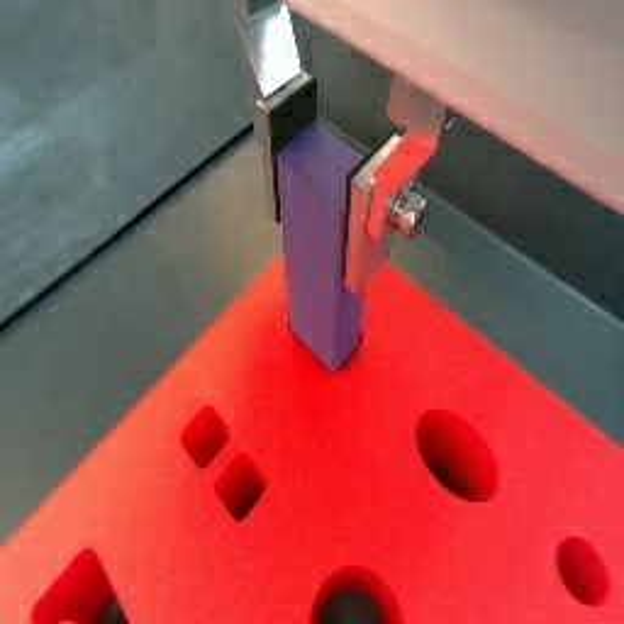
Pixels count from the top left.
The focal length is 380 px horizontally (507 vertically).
Measured from the camera, the spot at pixel (410, 140) is 10.4 cm away.
From where the picture was taken, the spot at pixel (332, 235) is about 12.9 cm away.
From the lens, the spot at pixel (37, 600) is about 14.6 cm away.
From the viewpoint of this photo, the spot at pixel (152, 525) is 15.6 cm away.
Relative to the spot at pixel (288, 169), the spot at pixel (481, 464) is further back by 4.2 cm.
From where the picture was taken, the spot at pixel (313, 288) is about 15.8 cm away.
Measured point to point, the spot at pixel (288, 169) and the spot at pixel (313, 288) are 4.2 cm apart.
